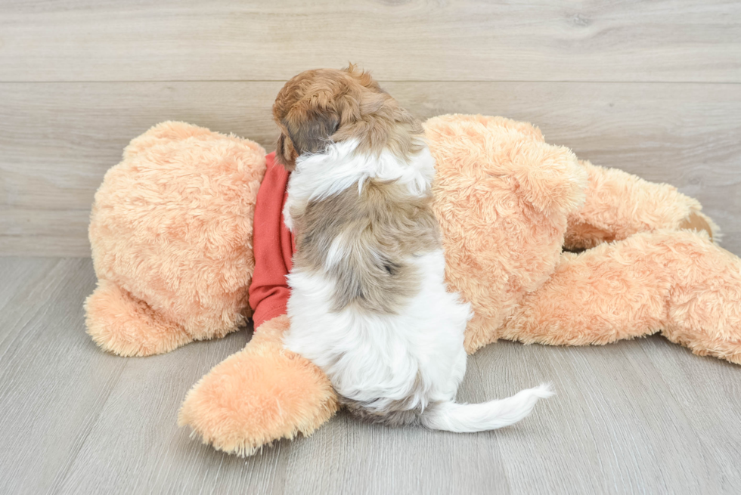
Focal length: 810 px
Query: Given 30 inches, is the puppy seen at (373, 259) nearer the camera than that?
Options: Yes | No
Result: Yes
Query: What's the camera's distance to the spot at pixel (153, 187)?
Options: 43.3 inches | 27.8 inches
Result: 27.8 inches
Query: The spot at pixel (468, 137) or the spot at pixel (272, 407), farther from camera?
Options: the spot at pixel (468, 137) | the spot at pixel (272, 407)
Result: the spot at pixel (468, 137)
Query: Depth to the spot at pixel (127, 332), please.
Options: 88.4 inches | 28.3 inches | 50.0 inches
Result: 28.3 inches
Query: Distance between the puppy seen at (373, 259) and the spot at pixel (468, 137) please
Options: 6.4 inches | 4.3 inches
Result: 6.4 inches
